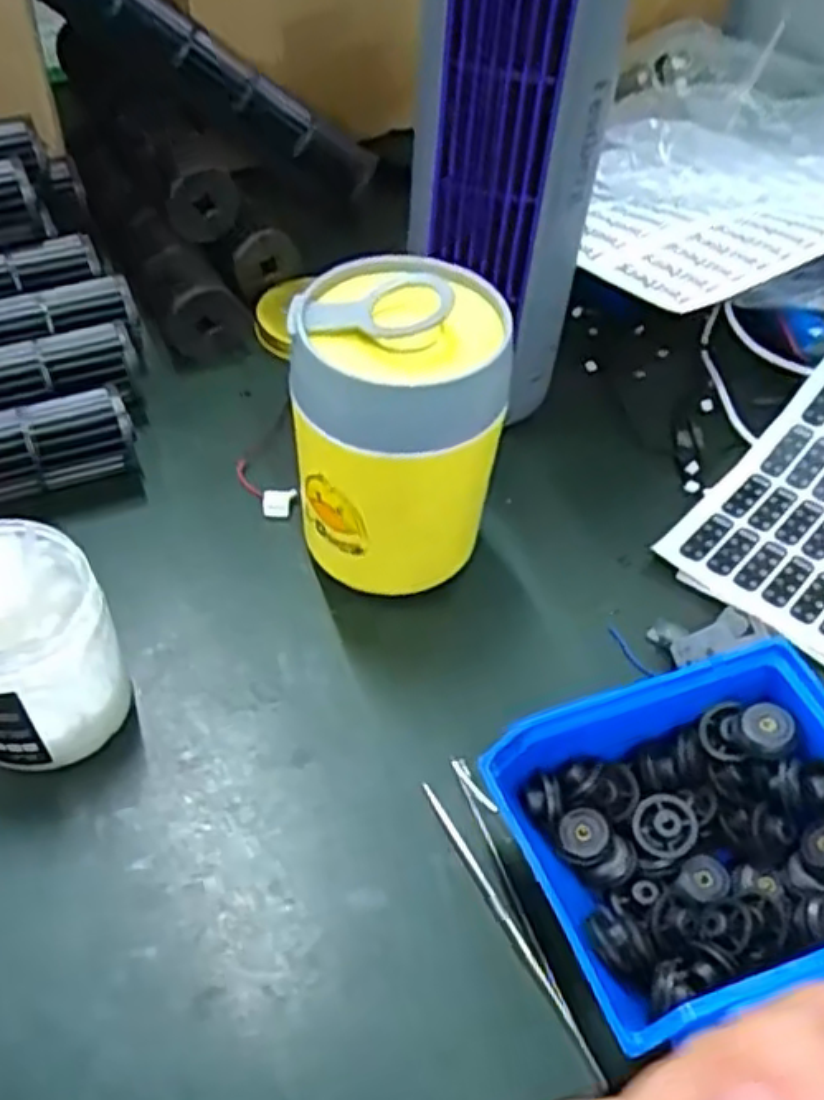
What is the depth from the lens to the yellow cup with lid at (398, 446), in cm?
42.8
